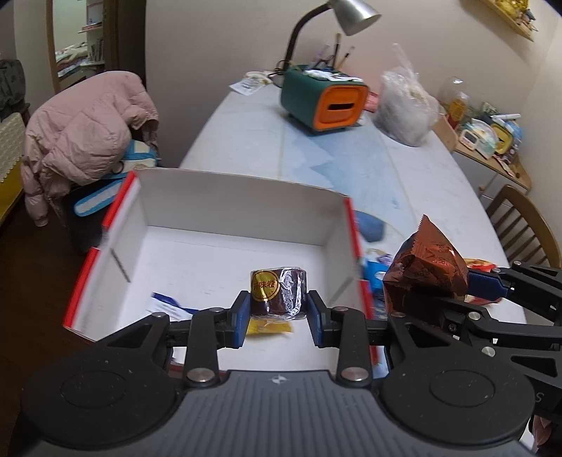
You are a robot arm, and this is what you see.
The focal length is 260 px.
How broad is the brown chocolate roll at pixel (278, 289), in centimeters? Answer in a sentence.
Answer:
Measured across, the brown chocolate roll at pixel (278, 289) comes to 3.0 centimeters.
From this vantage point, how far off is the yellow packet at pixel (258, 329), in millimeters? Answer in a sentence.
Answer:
The depth of the yellow packet at pixel (258, 329) is 281 millimeters.
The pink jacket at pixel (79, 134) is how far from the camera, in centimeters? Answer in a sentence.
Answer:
Measured from the camera, the pink jacket at pixel (79, 134) is 60.4 centimeters away.
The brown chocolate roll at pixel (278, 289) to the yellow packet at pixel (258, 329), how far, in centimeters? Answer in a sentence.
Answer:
Between the brown chocolate roll at pixel (278, 289) and the yellow packet at pixel (258, 329), the distance is 15.9 centimeters.
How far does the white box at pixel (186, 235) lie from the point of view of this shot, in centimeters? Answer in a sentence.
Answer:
The depth of the white box at pixel (186, 235) is 36.6 centimeters.
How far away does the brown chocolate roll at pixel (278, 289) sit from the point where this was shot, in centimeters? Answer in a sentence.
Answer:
The z-distance from the camera to the brown chocolate roll at pixel (278, 289) is 14.3 centimeters.
